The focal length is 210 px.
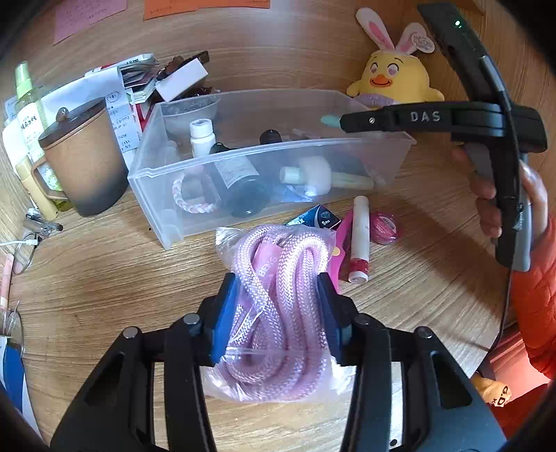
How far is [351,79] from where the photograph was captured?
0.374 metres

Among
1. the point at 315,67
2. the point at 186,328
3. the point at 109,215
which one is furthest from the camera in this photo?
the point at 315,67

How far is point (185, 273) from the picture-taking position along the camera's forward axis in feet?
0.497

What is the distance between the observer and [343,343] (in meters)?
0.069

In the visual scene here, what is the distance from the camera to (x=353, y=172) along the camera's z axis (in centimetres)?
18.5

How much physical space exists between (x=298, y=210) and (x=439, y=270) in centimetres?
15.5

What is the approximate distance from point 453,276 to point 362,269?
118 mm

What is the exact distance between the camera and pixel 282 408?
0.094 m

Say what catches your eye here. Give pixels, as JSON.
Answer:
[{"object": "clear bag", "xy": [278, 298]}]

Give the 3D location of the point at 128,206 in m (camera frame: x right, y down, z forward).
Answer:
(-0.164, -0.021, 0.192)

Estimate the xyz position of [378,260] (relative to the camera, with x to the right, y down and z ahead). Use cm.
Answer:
(8.8, 3.1, 17.0)

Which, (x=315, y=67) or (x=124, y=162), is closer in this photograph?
(x=124, y=162)

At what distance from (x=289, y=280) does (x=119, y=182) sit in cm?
21.4

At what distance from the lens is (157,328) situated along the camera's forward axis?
0.120m

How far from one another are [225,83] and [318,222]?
11.93 inches

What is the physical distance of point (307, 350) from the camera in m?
0.092

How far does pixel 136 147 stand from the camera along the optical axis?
0.232m

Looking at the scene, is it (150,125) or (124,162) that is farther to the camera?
(124,162)
